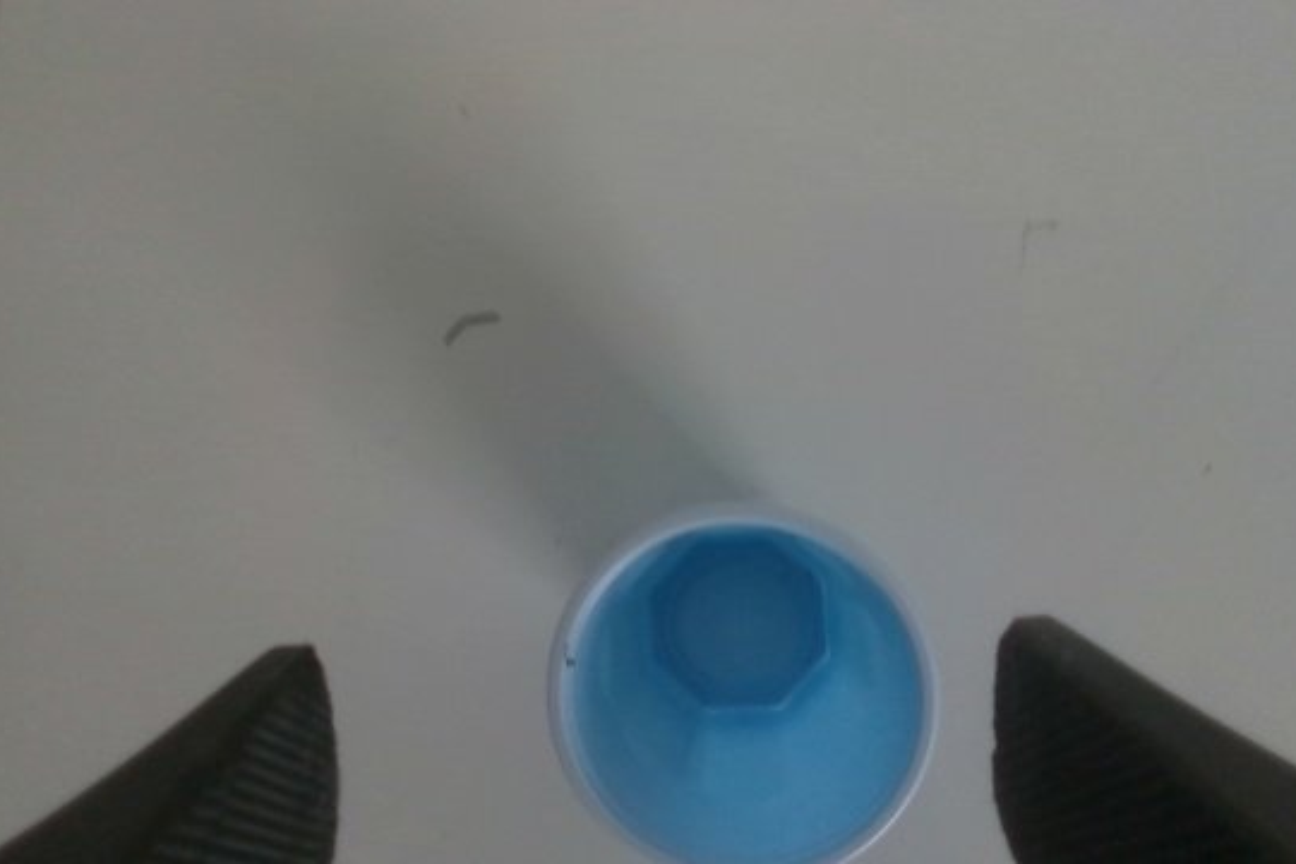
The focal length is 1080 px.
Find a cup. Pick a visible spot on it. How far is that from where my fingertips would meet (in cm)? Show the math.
Where the fingertips would meet: pixel (684, 698), depth ≈ 11.9 cm
Cup: pixel (742, 687), depth ≈ 27.1 cm
Ahead = object depth - fingertip depth = 27.1 - 11.9 = 15.2 cm
Right of the fingertips ≈ 1.9 cm
Down from the fingertips ≈ 3.4 cm
Total distance = sqrt(ahead^2 + right^2 + down^2) = sqrt(15.2^2 + 1.9^2 + 3.4^2) = 15.7 cm
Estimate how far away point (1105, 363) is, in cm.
27.4
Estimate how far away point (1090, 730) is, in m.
0.096
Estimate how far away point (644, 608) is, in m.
0.273
